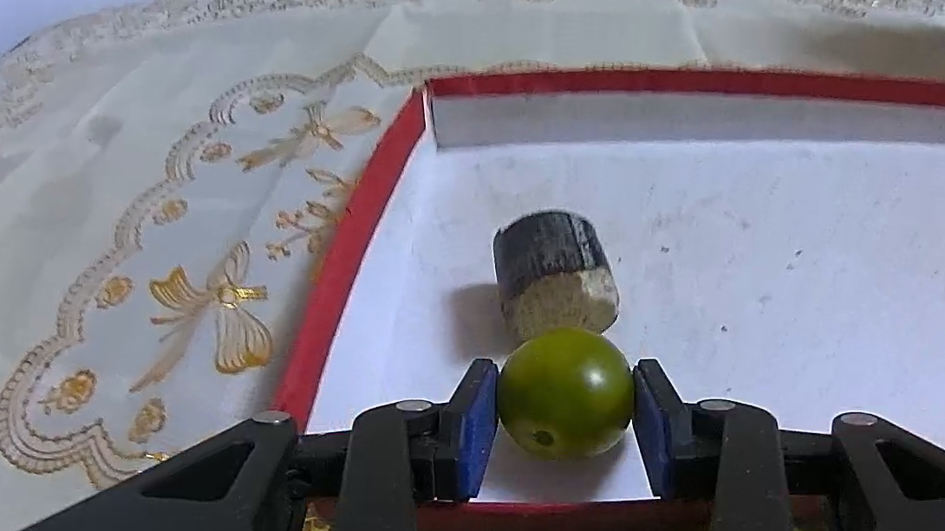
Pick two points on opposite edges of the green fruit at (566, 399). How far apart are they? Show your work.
Physical span: about 2.9 cm
Opposite edges: (566, 329), (566, 459)
Apparent span = 459 - 329 = 130 px
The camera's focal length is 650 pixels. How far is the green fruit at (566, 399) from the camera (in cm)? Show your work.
Distance = focal length * physical span / apparent span = 650 * 2.9 / 130 = 14.5 cm
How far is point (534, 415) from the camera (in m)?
0.14
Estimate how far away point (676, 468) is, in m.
0.10
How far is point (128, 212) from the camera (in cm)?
25.7
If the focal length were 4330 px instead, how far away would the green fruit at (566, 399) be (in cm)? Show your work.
Distance = focal length * physical span / apparent span = 4330 * 2.9 / 130 = 96.6 cm
